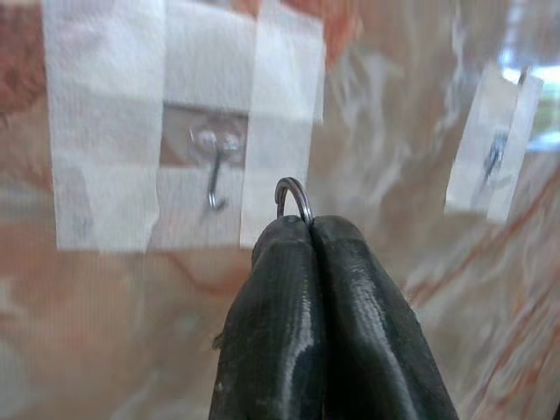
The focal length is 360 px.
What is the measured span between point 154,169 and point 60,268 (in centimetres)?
4.8

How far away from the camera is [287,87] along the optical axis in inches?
6.00

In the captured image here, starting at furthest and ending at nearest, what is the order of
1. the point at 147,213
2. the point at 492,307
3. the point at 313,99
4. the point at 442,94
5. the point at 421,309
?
the point at 492,307, the point at 421,309, the point at 442,94, the point at 313,99, the point at 147,213

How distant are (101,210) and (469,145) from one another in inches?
8.92

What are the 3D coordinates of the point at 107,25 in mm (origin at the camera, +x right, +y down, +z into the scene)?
(-55, -58, 111)

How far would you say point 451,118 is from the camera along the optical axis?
222mm

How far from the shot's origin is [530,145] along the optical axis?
279mm

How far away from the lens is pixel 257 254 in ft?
0.268

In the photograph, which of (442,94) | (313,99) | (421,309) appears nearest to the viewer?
(313,99)

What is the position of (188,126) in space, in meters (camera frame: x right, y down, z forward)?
(-0.035, -0.032, 0.134)

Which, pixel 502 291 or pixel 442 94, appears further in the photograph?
pixel 502 291

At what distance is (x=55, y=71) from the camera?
108 mm

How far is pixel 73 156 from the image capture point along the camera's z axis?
0.117 m

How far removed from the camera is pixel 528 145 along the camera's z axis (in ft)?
0.910

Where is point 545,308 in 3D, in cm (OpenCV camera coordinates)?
(32.5, 12.0, 43.3)

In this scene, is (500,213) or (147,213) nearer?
(147,213)

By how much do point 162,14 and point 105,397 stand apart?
154 mm

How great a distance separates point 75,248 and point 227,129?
7.1cm

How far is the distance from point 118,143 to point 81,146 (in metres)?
0.011

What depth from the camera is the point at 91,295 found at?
13.5 centimetres

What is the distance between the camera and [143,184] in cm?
13.2

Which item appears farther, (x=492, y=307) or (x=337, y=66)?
(x=492, y=307)
